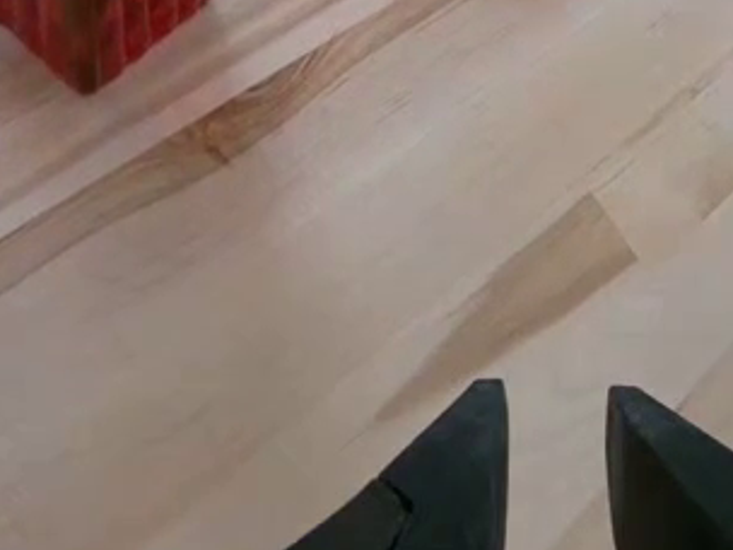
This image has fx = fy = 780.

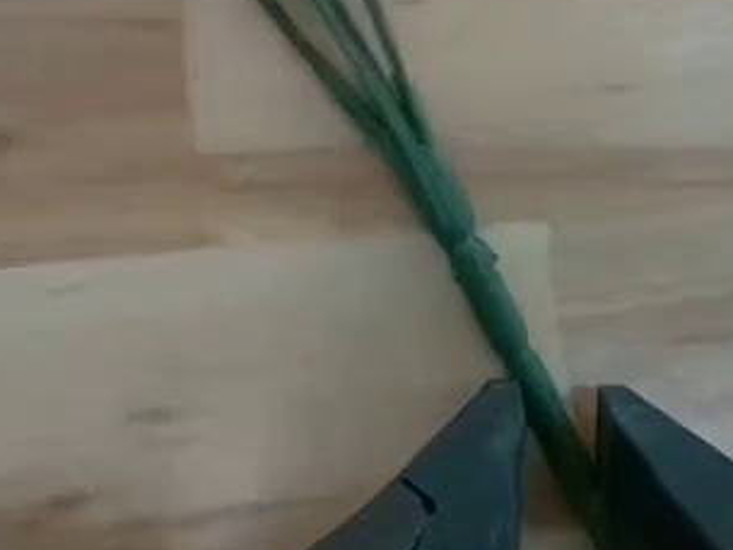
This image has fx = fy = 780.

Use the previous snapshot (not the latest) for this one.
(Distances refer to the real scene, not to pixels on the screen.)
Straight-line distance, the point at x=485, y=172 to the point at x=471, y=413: 18.9 cm.
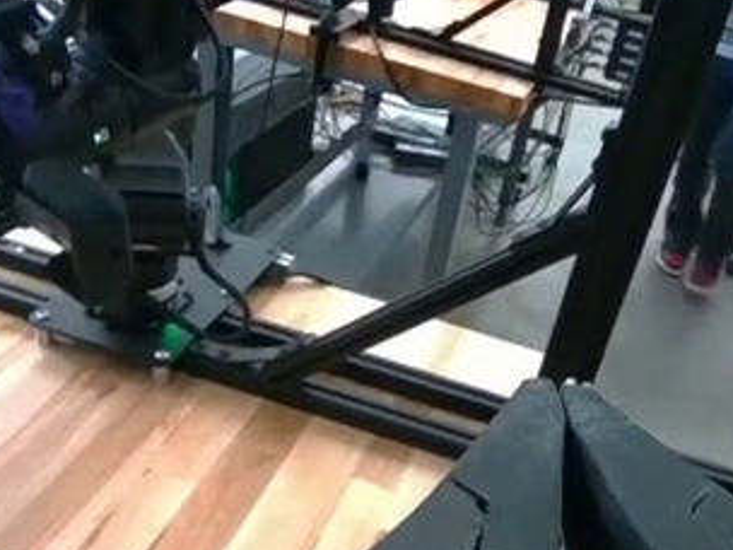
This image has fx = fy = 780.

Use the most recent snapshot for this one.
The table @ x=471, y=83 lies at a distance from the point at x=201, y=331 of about 98.2 cm.
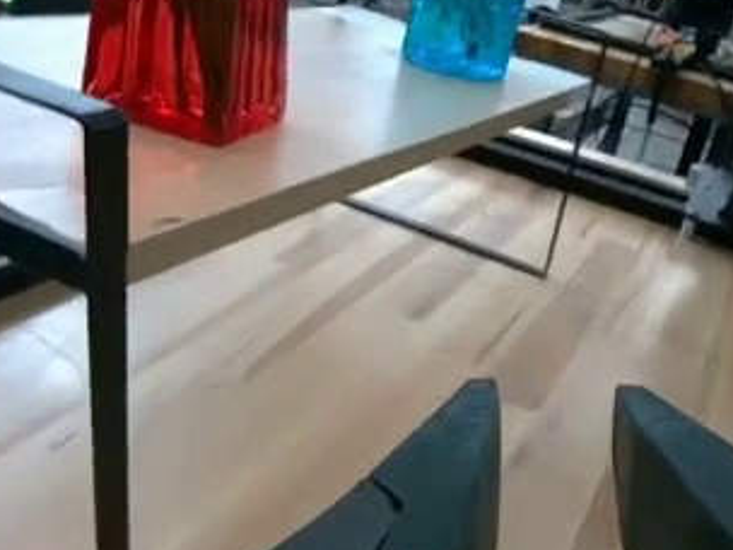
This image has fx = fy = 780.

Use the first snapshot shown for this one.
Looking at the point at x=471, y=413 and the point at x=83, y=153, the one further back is the point at x=83, y=153.
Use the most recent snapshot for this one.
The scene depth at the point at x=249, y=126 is 28.9 cm.
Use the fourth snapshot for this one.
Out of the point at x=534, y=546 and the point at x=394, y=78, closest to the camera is the point at x=534, y=546.
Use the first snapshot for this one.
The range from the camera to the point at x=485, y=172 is 27.1 cm.
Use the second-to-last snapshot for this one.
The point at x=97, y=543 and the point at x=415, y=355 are 32.6 cm apart.
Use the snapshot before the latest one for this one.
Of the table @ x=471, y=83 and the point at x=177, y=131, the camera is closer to the point at x=177, y=131.
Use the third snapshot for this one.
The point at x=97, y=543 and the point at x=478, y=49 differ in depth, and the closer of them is the point at x=97, y=543.
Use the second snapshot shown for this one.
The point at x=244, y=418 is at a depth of 10.9 cm.
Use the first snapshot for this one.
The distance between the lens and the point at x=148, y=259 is 23.7 cm.
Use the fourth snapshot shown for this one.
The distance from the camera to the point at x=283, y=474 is 35.2 cm.
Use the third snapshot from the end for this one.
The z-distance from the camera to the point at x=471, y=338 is 10.9 cm.
